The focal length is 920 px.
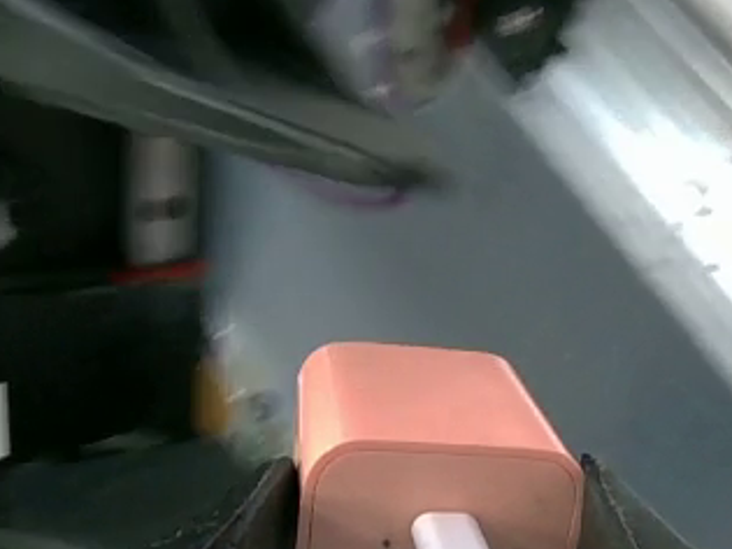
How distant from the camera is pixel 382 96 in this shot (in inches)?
21.73

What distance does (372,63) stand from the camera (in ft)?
1.820

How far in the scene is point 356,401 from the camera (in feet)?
0.469

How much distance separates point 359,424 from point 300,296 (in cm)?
59.8

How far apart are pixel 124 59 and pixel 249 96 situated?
0.019 m

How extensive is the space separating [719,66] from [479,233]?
183mm

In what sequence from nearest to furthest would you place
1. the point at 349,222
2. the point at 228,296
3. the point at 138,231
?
the point at 138,231, the point at 349,222, the point at 228,296

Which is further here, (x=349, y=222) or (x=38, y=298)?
(x=349, y=222)

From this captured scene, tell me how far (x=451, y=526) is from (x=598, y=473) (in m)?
0.022

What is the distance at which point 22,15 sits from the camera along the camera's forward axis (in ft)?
0.475

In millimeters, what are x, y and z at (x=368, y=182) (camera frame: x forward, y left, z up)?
(138, -1, 13)

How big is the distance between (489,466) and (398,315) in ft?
1.542

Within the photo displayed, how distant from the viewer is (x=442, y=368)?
16.1 centimetres

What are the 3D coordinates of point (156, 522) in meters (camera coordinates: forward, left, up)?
(0.197, 0.045, -0.053)

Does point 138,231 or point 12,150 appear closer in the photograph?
point 12,150

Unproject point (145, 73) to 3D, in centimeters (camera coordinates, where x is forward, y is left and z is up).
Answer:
(14.4, 3.2, 3.0)

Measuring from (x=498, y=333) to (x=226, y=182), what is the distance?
14.87 inches

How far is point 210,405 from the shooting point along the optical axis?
23.7cm

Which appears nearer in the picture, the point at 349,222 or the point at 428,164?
the point at 428,164

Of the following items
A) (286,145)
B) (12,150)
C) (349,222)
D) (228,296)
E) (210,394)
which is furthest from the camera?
(228,296)

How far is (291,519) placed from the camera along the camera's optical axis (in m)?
0.133

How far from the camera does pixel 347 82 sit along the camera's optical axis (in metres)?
0.161

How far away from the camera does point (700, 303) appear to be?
0.374 meters
